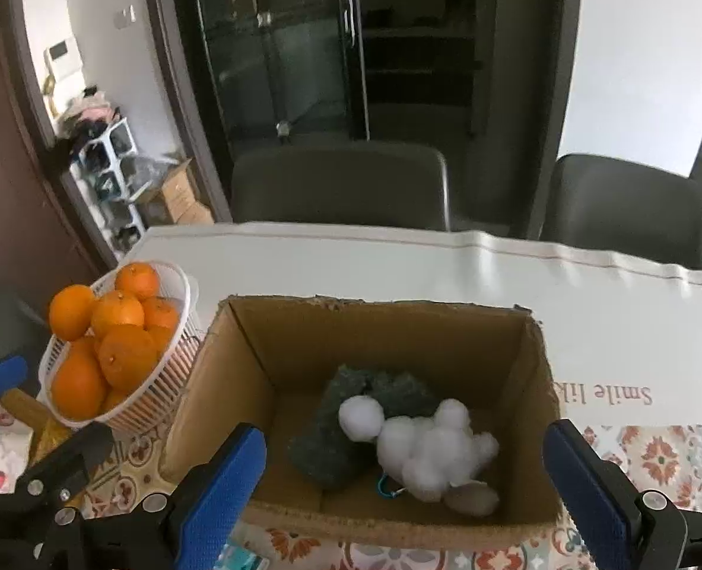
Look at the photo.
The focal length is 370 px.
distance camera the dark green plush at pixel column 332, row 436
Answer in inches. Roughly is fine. 11
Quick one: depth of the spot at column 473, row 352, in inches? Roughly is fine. 10
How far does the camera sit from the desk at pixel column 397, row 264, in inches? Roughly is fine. 20
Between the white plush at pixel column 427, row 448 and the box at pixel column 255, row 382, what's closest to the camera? white plush
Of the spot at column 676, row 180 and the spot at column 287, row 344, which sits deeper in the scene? spot at column 676, row 180
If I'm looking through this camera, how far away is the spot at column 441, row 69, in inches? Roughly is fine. 50
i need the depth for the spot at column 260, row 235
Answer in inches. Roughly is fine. 24
